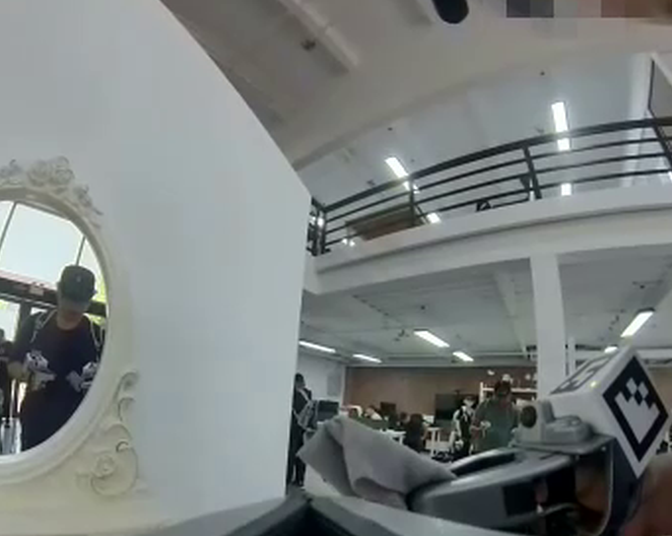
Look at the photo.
[request] How much is the distance from the point at column 231, row 219 to the cloth @ column 359, row 458? (Unit: metres)
[reply] ~0.902 m
[request] At what distance from the camera does the point at column 574, row 389 appear? (Unit: metres)
[reply] That's 0.166 m.
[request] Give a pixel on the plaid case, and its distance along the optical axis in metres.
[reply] I can't answer that: there isn't a plaid case in the photo.
